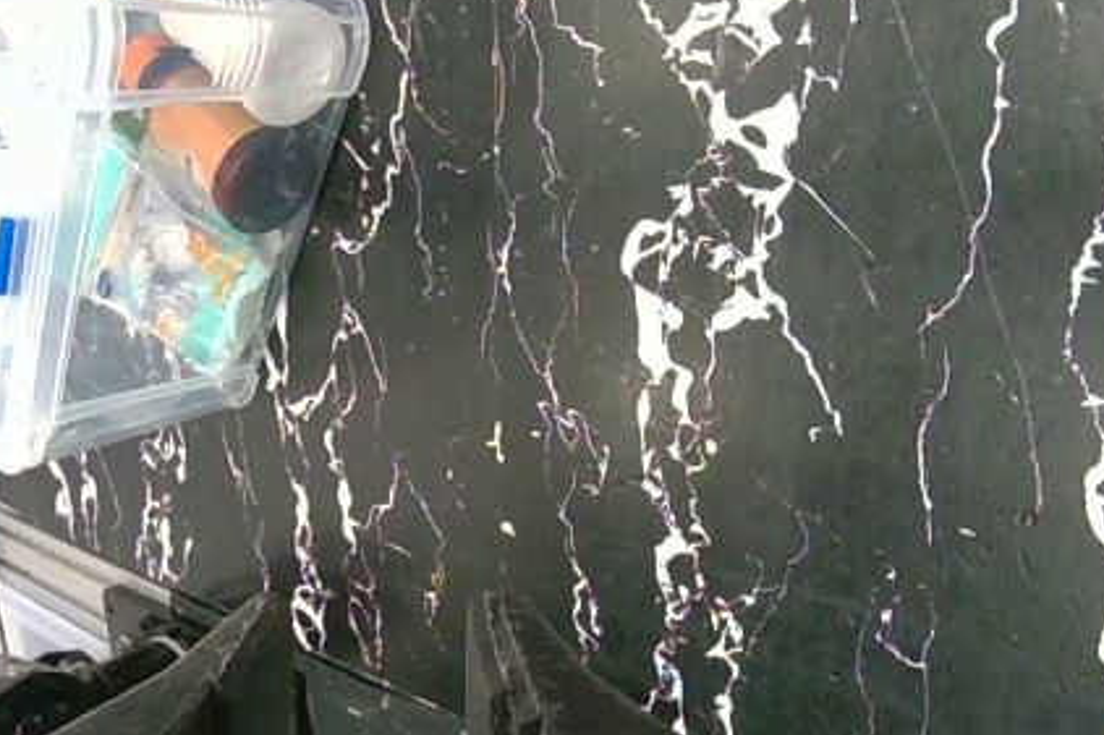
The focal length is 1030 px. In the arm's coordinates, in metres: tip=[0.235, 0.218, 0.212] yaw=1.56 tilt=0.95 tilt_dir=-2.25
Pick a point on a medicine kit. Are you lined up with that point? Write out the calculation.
Medicine kit: pixel (108, 77)
Going straight down, the gripper lands at: (921, 388)
Gap right in the image ≈ -0.204 m
Gap up in the image ≈ 0.077 m
Image right, in the arm's axes = (cos(yaw), sin(yaw)) = (cos(1.56), sin(1.56)) = (0.011, 1.000)
Image up, in the arm's axes = (-sin(yaw), cos(yaw)) = (-1.000, 0.011)
Move = gap right × image right + gap up × image up = -0.204 × (0.011, 1.000) + 0.077 × (-1.000, 0.011) = (-0.079, -0.203) m
Target = tip + move = (0.235, 0.218) + (-0.079, -0.203) = (0.156, 0.015) m
Distance to move = √((-0.079)² + (-0.203)²) = 0.218 m
Lined up (within 0.02 m)? 0.218 ≥ 0.02, so no
